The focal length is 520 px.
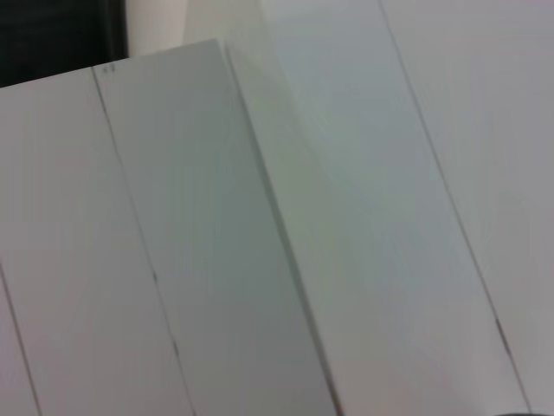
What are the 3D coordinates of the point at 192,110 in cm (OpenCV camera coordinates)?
(-24.4, -26.9, 141.9)

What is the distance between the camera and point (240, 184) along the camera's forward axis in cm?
141.1

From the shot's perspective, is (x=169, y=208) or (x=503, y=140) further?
(x=169, y=208)

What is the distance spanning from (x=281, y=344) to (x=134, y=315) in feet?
1.26

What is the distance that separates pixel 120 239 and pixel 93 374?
0.34m

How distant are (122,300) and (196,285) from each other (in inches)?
7.38

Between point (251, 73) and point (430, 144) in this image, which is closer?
point (430, 144)

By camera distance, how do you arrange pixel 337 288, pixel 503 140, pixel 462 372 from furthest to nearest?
pixel 337 288 → pixel 462 372 → pixel 503 140

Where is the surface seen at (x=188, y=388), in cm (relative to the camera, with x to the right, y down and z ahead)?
(-23.8, 45.0, 132.8)

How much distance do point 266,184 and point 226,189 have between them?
0.357ft

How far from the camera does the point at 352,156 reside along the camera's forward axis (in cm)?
88.3

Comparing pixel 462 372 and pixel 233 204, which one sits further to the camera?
pixel 233 204

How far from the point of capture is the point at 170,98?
141.5 cm

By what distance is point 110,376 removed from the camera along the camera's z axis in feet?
4.29

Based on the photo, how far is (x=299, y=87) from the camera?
100.3cm

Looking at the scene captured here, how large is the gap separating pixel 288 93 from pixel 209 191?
0.43m

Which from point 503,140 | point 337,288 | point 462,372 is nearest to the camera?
point 503,140

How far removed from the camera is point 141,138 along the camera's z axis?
1.39m

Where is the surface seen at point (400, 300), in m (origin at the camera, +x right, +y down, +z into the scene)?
(0.195, 0.150, 0.871)

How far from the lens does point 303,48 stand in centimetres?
94.2

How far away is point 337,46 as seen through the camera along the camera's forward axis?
2.706ft

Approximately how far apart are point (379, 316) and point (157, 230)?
26.10 inches

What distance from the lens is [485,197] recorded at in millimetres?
609
